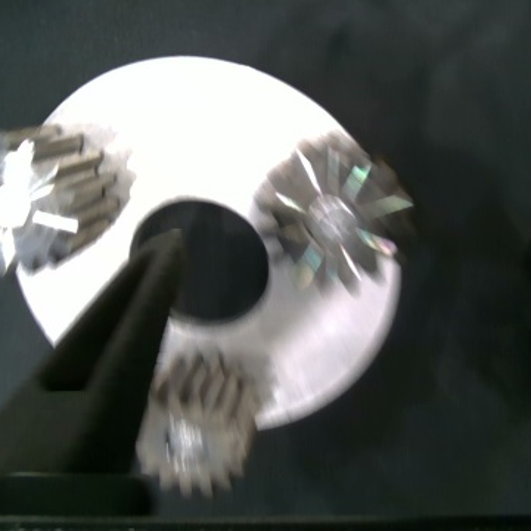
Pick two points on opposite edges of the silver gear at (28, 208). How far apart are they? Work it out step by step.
Physical size ≈ 3.9 cm
Opposite edges: (17, 131), (37, 267)
Size in pixels = √((37 - 17)² + (267 - 131)²) = 137 px
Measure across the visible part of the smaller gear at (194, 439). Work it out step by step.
Physical size ≈ 5.0 cm
Opposite edges: (182, 491), (216, 354)
Size in pixels = √((216 - 182)² + (491 - 354)²) = 141 px
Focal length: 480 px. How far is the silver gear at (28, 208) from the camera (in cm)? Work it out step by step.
Distance from the camera = focal length · physical size / size in pixels = 480 · 3.9 / 137 = 13.7 cm
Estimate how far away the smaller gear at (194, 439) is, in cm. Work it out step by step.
Distance from the camera = focal length · physical size / size in pixels = 480 · 5.0 / 141 = 17.0 cm
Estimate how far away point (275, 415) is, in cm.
18.9
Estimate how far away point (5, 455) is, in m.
0.067
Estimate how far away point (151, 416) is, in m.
0.170
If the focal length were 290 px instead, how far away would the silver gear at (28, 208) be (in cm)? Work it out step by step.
Distance from the camera = focal length · physical size / size in pixels = 290 · 3.9 / 137 = 8.3 cm
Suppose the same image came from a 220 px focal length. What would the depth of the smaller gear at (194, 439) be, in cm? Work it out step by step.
Distance from the camera = focal length · physical size / size in pixels = 220 · 5.0 / 141 = 7.8 cm
